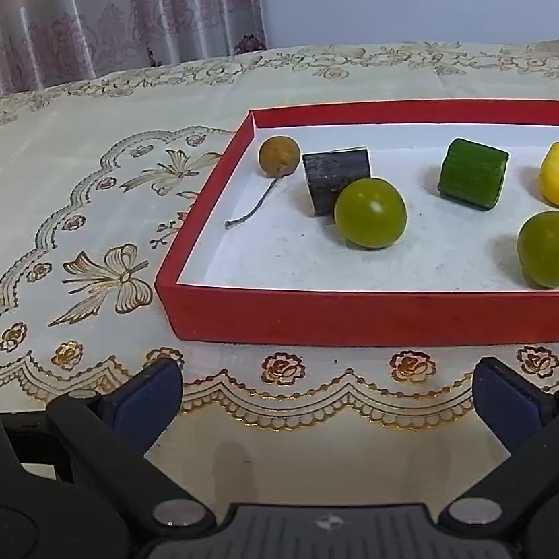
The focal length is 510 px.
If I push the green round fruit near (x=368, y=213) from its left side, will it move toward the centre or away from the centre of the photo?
away from the centre

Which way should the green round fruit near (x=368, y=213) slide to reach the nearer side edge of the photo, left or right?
right

